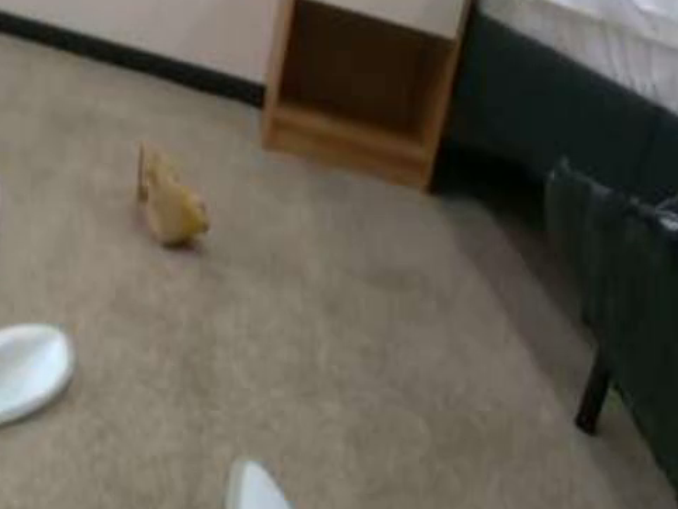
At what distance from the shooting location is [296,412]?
0.82m

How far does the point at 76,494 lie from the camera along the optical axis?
0.60 m

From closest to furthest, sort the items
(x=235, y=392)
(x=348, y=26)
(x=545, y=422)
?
(x=235, y=392), (x=545, y=422), (x=348, y=26)

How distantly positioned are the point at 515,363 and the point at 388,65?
75.3 cm

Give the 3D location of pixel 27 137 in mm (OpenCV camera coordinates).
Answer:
(-596, -168, 1230)

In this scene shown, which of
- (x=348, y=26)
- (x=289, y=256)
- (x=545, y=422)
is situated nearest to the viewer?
(x=545, y=422)

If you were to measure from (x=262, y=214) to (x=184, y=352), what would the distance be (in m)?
0.46

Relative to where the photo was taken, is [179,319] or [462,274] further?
[462,274]

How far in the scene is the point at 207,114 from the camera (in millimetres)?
1666

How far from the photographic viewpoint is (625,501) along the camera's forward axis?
890 mm

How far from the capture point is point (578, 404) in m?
1.05

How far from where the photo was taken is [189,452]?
0.70 meters

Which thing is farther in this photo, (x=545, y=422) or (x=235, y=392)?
(x=545, y=422)

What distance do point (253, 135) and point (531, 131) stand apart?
639mm

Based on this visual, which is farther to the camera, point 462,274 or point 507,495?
point 462,274

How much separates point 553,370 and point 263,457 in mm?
541

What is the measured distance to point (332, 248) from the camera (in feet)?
4.08

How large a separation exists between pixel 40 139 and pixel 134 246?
0.37 meters

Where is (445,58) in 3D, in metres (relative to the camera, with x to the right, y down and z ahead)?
(0.233, -0.335, 1.597)

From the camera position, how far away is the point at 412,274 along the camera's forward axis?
1243mm

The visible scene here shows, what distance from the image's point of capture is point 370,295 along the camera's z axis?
3.722 ft

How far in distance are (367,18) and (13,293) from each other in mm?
1035

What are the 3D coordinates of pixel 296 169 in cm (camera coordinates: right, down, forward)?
(-9.9, -14.2, 152.3)
